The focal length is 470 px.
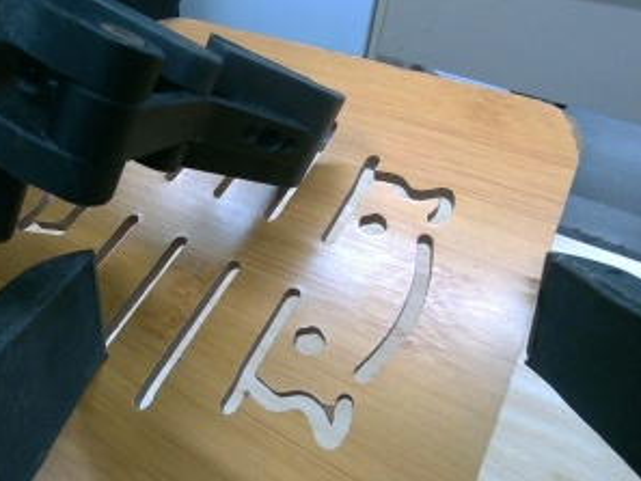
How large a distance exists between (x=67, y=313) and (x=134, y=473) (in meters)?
0.030

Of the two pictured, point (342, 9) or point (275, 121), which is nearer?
point (275, 121)

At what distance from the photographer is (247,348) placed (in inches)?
3.42

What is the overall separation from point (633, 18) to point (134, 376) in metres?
1.437

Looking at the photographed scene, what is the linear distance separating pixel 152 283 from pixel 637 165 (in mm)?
2095

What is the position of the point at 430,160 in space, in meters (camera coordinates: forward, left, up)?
(0.103, -0.023, 0.017)

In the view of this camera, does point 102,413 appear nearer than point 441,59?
Yes

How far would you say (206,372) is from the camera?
0.085m

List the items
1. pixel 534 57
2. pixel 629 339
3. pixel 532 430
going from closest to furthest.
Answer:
pixel 629 339
pixel 532 430
pixel 534 57

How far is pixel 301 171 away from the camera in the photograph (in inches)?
4.08

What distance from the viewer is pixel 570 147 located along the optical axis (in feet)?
0.334

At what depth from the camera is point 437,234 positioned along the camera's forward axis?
9.5 cm

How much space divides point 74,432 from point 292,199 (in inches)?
2.43

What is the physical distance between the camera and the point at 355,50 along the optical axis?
1479mm

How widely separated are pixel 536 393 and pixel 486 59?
1245mm

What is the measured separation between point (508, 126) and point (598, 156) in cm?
198.8

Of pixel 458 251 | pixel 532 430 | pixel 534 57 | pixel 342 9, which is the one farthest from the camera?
pixel 342 9

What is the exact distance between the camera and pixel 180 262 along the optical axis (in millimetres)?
96

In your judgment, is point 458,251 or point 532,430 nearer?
point 458,251

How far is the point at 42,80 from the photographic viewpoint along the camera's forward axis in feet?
0.192

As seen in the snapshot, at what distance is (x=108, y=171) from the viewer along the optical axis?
0.181ft

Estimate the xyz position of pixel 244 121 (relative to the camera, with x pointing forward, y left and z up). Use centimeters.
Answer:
(8.4, 1.4, 2.2)

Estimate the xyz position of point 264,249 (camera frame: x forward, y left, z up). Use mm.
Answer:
(97, 12, -2)
